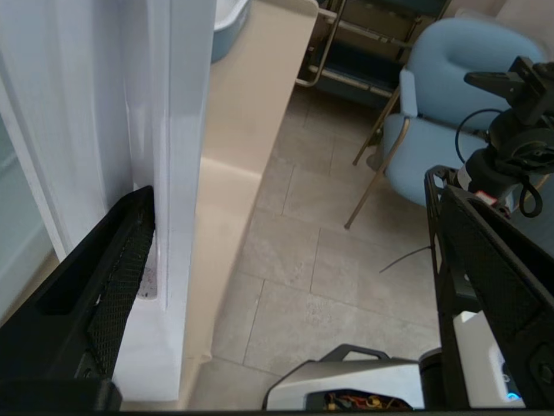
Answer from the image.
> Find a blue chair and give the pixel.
(437, 132)
